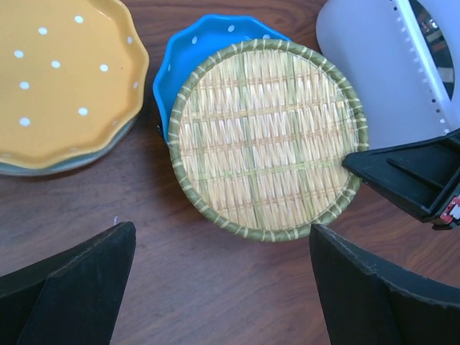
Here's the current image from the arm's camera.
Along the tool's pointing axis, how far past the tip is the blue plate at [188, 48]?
21.5cm

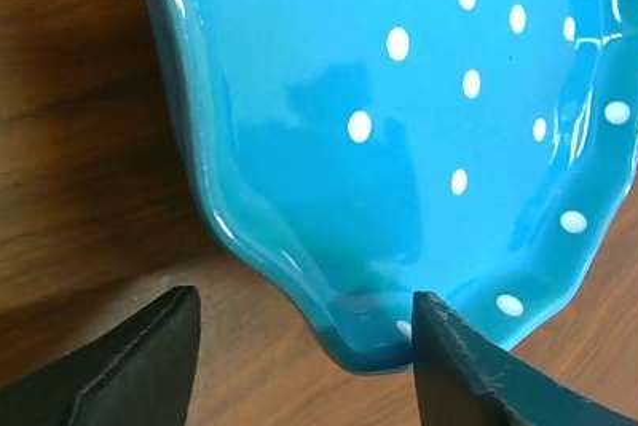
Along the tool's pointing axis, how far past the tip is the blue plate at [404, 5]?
5.6cm

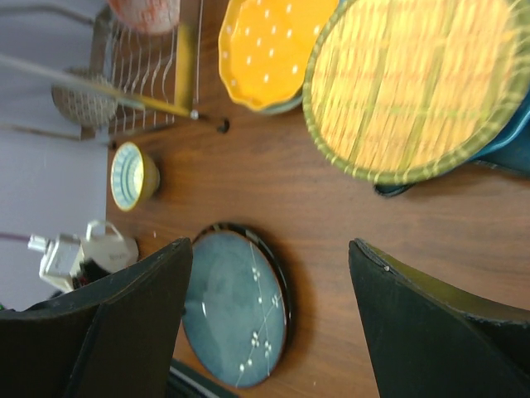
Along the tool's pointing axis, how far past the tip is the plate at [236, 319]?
8.6cm

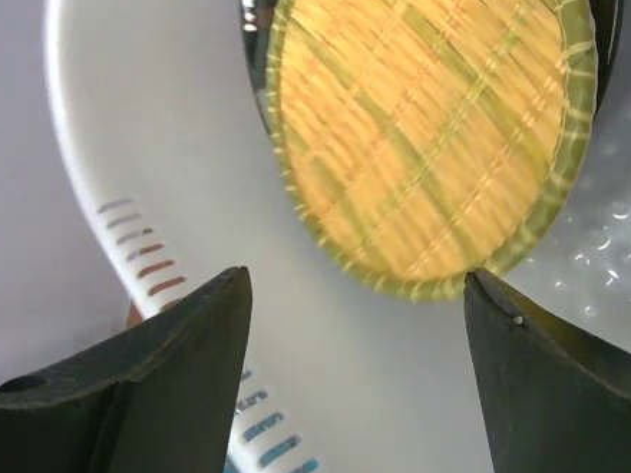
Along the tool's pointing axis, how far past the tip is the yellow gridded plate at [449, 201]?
6.9cm

